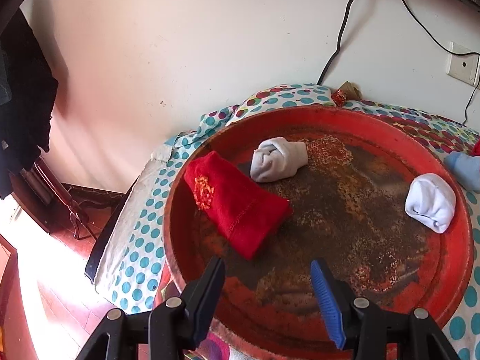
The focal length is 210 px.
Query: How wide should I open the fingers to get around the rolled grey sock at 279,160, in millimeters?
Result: 48 millimeters
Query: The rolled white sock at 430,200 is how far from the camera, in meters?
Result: 0.164 meters
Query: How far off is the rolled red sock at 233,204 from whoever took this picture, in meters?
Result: 0.172 meters
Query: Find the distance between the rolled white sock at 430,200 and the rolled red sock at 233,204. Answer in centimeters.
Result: 19.0 centimeters
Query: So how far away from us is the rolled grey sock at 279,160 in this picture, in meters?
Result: 0.225 meters
